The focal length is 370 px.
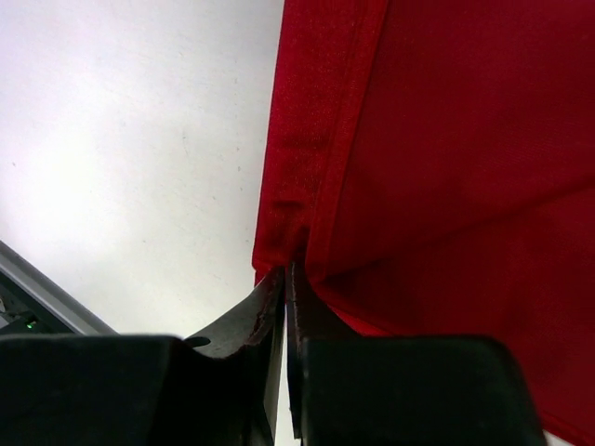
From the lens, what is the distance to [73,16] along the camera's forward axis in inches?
6.96

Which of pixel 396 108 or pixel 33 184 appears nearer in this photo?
pixel 396 108

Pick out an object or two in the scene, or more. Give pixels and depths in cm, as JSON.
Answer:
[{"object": "cloth", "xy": [446, 138], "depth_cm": 10.4}]

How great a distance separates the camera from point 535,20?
85 millimetres

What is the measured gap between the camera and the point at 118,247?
0.23 metres

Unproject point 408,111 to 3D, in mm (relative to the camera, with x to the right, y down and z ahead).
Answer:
(32, -33, 106)

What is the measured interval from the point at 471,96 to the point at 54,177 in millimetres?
256

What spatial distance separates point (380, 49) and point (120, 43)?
0.13 metres

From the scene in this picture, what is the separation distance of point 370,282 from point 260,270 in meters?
0.05

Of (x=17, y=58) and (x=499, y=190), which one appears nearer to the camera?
(x=499, y=190)

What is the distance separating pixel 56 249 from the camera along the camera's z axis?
0.936 ft

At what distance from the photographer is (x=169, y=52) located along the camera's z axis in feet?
0.51

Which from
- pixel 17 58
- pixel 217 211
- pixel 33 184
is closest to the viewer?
pixel 217 211

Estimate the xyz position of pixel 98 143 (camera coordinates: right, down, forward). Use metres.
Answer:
(-0.113, -0.046, 0.204)

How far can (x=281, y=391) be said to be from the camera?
0.05 m

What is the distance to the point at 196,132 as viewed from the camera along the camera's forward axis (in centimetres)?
16.4

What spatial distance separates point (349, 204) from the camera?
125 millimetres

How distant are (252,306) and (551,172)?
0.09m
